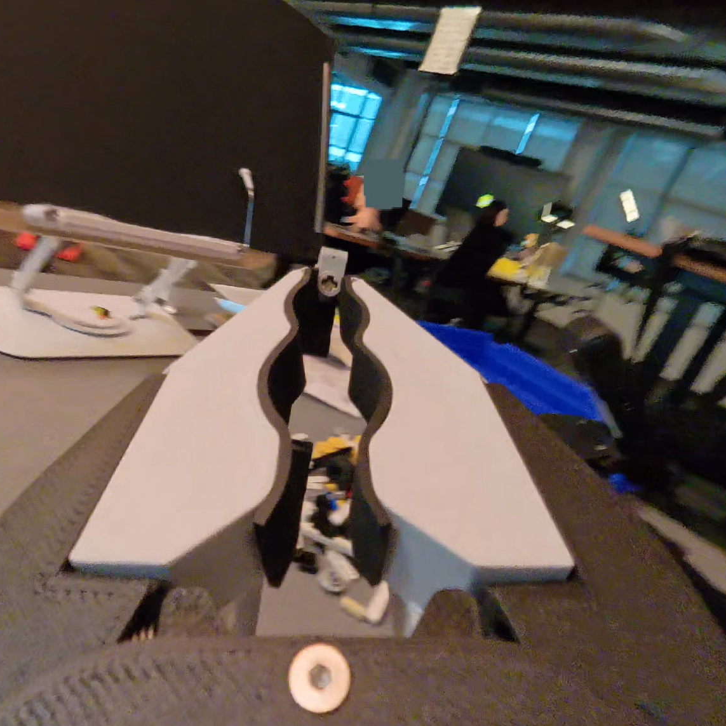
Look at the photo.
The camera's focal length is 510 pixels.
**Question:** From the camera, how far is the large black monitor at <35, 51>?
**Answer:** 38 centimeters

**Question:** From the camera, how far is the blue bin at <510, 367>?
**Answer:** 81 centimeters

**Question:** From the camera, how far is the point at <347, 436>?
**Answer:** 54 centimeters

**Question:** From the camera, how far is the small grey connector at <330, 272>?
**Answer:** 13 centimeters

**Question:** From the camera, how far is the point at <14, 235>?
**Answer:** 273 centimeters

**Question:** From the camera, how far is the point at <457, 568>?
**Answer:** 7 centimeters

